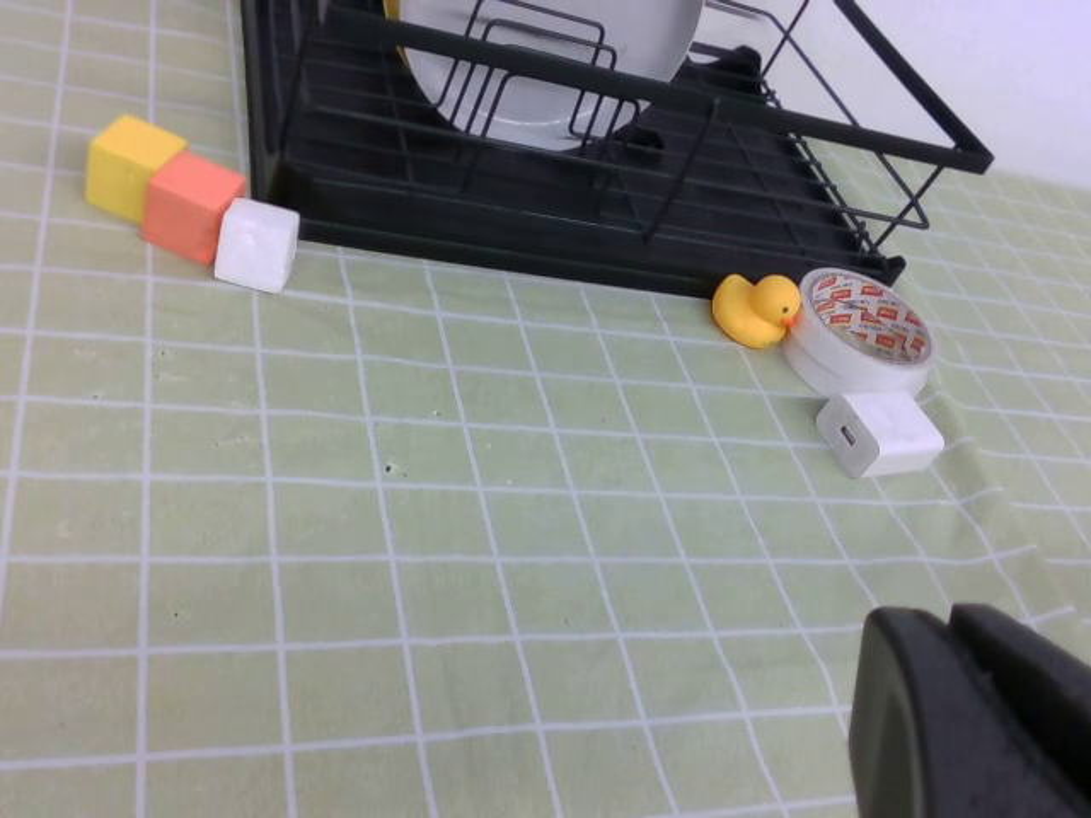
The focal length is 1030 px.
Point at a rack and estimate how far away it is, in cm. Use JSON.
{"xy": [710, 188], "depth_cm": 70.9}
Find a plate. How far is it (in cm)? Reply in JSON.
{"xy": [650, 33], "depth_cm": 66.1}
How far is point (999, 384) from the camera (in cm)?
70.4
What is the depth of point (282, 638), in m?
0.387
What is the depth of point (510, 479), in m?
0.484
